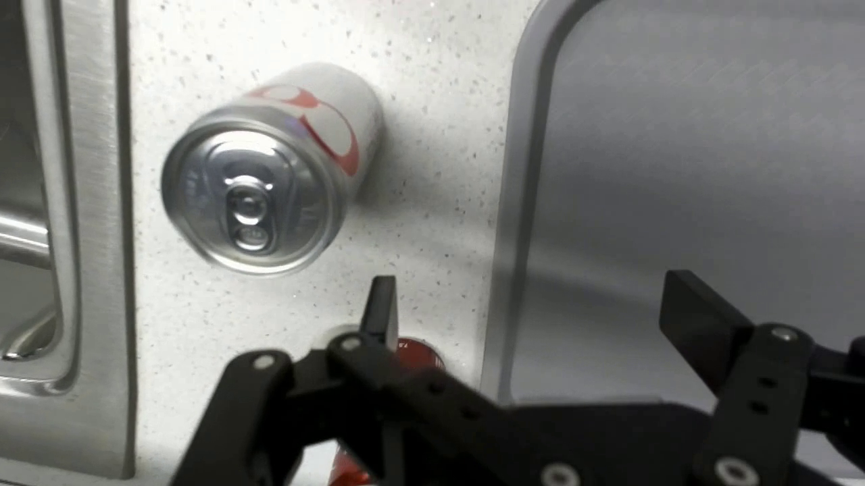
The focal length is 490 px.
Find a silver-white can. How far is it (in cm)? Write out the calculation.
Position in the image: (269, 176)
Opposite edges: (192, 124), (348, 200)
Apparent span = sqrt((348 - 192)^2 + (200 - 124)^2) = 174 px
Real span ≈ 5.1 cm
Depth = focal length * real span / apparent span = 490 * 5.1 / 174 = 14.4 cm
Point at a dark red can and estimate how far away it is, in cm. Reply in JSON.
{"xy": [419, 354], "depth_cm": 29.9}
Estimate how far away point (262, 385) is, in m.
0.10
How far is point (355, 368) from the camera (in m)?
0.10
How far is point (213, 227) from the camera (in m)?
0.16
